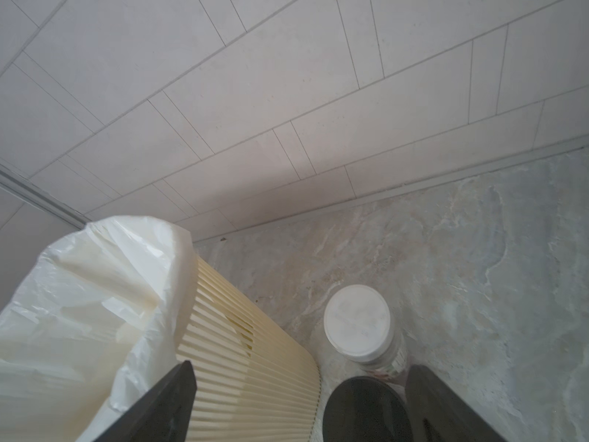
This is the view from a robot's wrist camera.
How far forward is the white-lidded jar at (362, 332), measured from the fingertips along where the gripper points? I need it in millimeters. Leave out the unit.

100

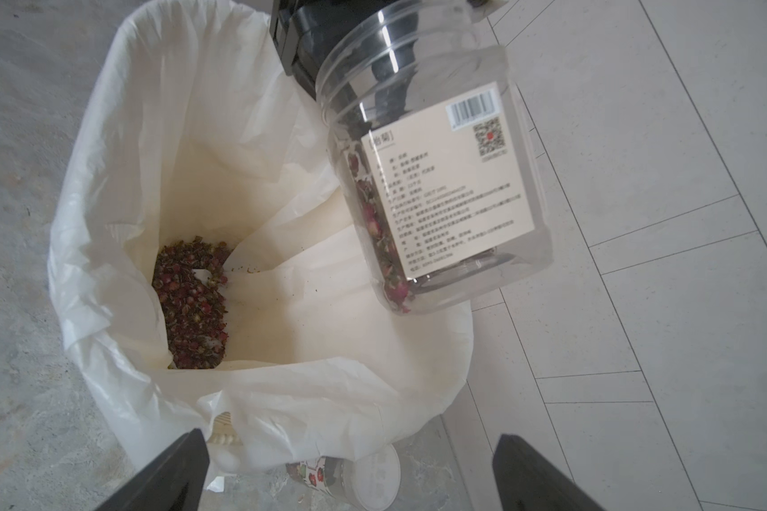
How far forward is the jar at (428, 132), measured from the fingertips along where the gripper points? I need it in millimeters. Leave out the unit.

65

